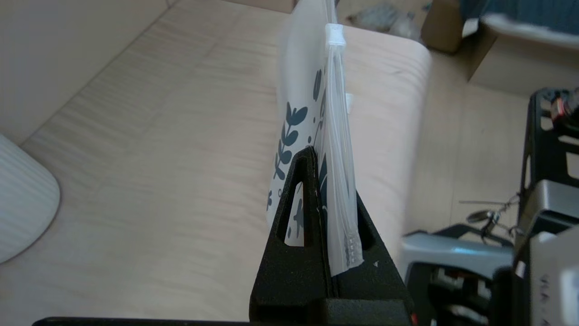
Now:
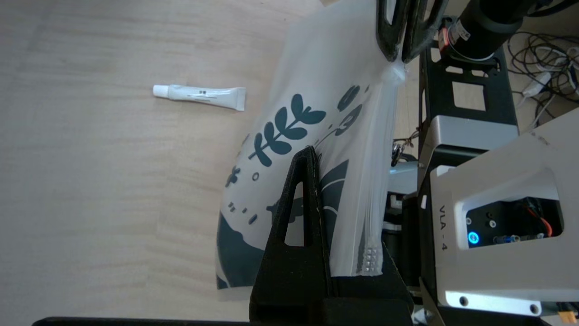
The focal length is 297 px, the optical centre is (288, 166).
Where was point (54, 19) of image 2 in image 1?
[225, 40]
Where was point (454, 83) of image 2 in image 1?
[568, 154]
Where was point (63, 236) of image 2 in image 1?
[191, 172]
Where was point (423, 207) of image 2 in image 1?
[519, 275]
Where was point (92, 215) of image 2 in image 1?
[214, 163]
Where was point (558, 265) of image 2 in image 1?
out of view
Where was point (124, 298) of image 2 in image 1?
[221, 227]
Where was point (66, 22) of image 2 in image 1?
[232, 43]
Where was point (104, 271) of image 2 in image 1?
[212, 204]
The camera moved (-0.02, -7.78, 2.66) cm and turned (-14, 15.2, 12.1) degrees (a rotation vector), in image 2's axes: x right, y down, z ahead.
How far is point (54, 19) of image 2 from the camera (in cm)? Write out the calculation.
Match in image 1: (225, 40)
Lens distortion: small
Without the rotation = (225, 40) rotated by (14, -15.2, -12.1) degrees = (74, -50)
Shift in y = -50 - 19 = -69 px
Pixels from centre = -50 - 166 = -216 px
Depth = (focal length * move down - pixels from centre * move ahead) / shift = (297 * (-7.78) - (-216) * 2.66) / (-69) = (-2310.66 - (-574.56)) / (-69) = -1736.1 / (-69) = 25.2 cm
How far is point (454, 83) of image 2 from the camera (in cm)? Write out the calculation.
Match in image 1: (568, 154)
Lens distortion: small
Without the rotation = (568, 154) rotated by (14, -15.2, -12.1) degrees = (444, 44)
Shift in y = 44 - 83 = -39 px
Pixels from centre = 44 - 166 = -122 px
Depth = (focal length * move down - pixels from centre * move ahead) / shift = (297 * (-7.78) - (-122) * 2.66) / (-39) = (-2310.66 - (-324.52)) / (-39) = -1986.14 / (-39) = 50.9 cm
